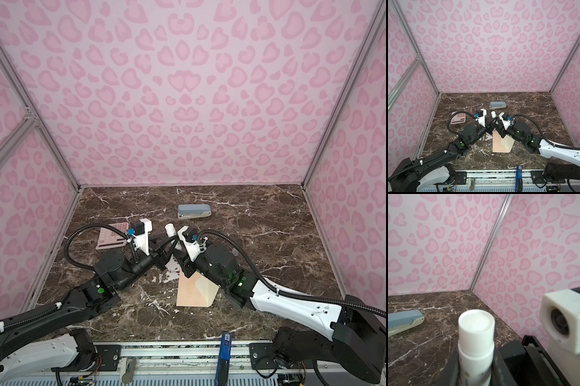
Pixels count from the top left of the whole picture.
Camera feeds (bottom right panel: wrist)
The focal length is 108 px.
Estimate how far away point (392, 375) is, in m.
0.277
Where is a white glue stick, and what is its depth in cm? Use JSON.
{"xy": [475, 340], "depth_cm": 6.2}
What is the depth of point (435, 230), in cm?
52.6
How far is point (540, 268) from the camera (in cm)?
62.0
